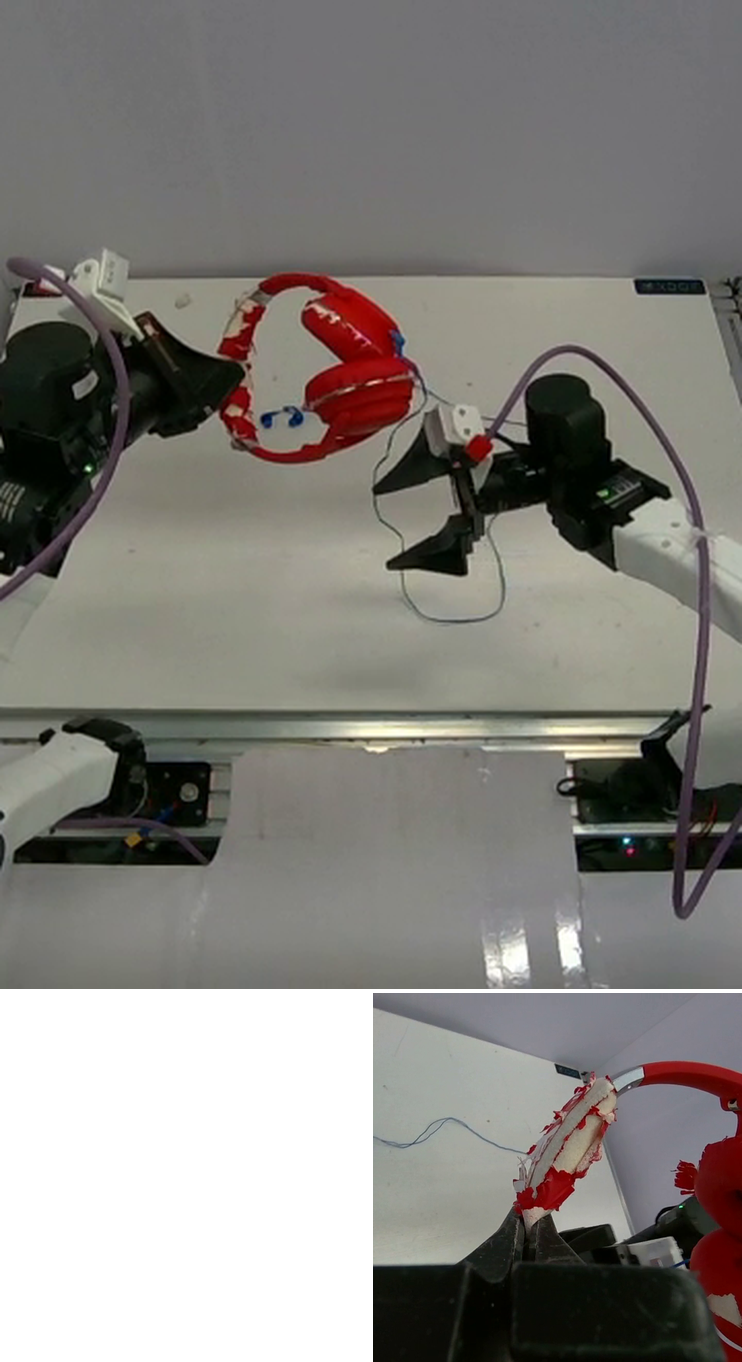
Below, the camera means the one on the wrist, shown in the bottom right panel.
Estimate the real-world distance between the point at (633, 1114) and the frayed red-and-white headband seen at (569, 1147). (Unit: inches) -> Looks like 33.2 inches.
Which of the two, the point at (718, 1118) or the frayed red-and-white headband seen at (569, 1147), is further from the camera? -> the point at (718, 1118)
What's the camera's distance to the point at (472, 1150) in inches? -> About 23.5 inches from the camera.
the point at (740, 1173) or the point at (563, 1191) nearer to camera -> Closer: the point at (563, 1191)
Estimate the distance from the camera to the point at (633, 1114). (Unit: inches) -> The camera is 36.1 inches from the point at (633, 1114).
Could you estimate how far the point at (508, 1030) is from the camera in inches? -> Roughly 28.2 inches.
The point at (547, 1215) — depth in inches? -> It's 5.0 inches away.
